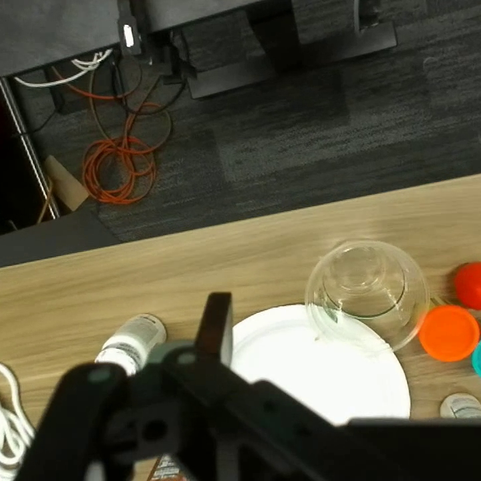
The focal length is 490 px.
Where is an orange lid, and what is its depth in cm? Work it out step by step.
Position in the image: (449, 335)
Endpoints: (424, 320), (475, 346)
Span in pixels = √((475 - 424)² + (346 - 320)²) = 57 px
True span ≈ 5.1 cm
Distance = focal length × true span / span in pixels = 490 × 5.1 / 57 = 43.8 cm
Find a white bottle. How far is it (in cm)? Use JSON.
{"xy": [461, 406], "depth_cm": 47.9}
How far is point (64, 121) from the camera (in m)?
1.584
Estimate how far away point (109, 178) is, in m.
1.612
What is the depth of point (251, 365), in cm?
51.6
